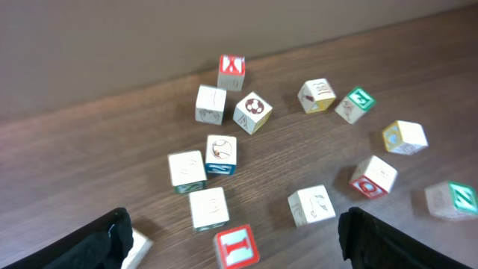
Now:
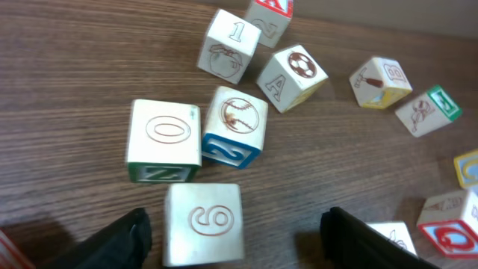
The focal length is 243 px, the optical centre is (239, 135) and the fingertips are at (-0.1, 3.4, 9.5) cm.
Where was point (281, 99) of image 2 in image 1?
[248, 128]
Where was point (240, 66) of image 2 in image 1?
[219, 116]
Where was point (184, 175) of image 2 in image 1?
[200, 185]
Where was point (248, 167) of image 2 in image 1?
[234, 173]
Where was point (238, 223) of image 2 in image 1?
[224, 205]
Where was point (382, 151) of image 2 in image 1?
[324, 140]
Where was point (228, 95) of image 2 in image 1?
[214, 139]
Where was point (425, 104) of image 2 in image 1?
[348, 103]
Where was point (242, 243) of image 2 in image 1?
[227, 213]
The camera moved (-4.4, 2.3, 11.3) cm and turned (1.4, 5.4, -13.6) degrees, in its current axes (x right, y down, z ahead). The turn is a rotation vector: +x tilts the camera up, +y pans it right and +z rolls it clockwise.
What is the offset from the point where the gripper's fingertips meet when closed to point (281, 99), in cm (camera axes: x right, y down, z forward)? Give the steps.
Match in image 1: (248, 128)
Lens distortion: small
With the camera's turn undone = (248, 128) rotated by (-1.4, -5.4, 13.6) degrees = (226, 133)
Shift in x = 226 - 281 = -55 px
Pixels from centre = 226 - 239 = -13 px
Depth = (focal length · move right - pixels from centre · move ahead) / shift = (243 · (-4.4) - (-13) · 11.3) / (-55) = (-1069.2 - (-146.9)) / (-55) = -922.3 / (-55) = 16.8 cm
Right of the camera = (x - centre x) · depth / focal length = (281 - 239) · 16.8 / 243 = 2.9 cm
Down from the camera = (y - centre y) · depth / focal length = (99 - 135) · 16.8 / 243 = -2.5 cm
From the fingertips = (right, down, depth) - fingertips = (2.9, -2.5, 16.8) - (-0.1, 3.4, 9.5) = (3.0, -5.9, 7.3) cm
Between the fingers? no
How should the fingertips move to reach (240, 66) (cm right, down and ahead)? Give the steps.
Match in image 1: (219, 116)
Lens distortion: small
With the camera's turn undone = (219, 116) rotated by (-1.4, -5.4, 13.6) degrees = (200, 115)
Shift in y = 115 - 66 = 49 px
Pixels from centre = 115 - 135 = -20 px
Depth = (focal length · move down - pixels from centre · move ahead) / shift = (243 · 2.3 - (-20) · 11.3) / 49 = (558.9 - (-226)) / 49 = 784.9 / 49 = 16.0 cm
Right of the camera = (x - centre x) · depth / focal length = (240 - 239) · 16.0 / 243 = 0.1 cm
Down from the camera = (y - centre y) · depth / focal length = (66 - 135) · 16.0 / 243 = -4.5 cm
From the fingertips = (right, down, depth) - fingertips = (0.1, -4.5, 16.0) - (-0.1, 3.4, 9.5) = (0.2, -7.9, 6.5) cm
Between the fingers? no
